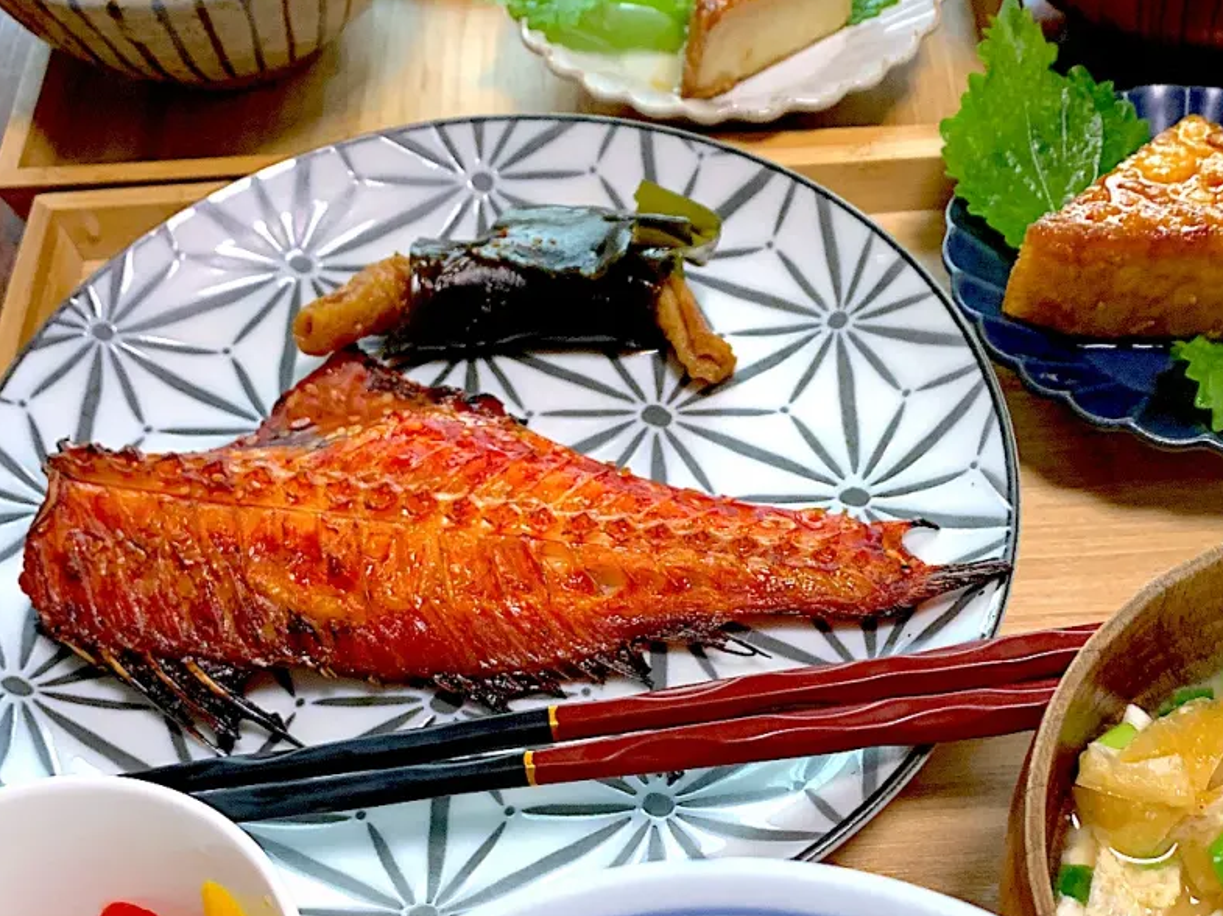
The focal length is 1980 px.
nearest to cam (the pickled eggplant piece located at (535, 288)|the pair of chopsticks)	The pair of chopsticks
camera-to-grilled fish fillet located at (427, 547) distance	41.2 cm
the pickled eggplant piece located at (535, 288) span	9.4 cm
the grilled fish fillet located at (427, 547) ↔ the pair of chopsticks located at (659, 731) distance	7.1 cm
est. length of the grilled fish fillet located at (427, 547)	20.2 cm
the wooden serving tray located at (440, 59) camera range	52.3 cm
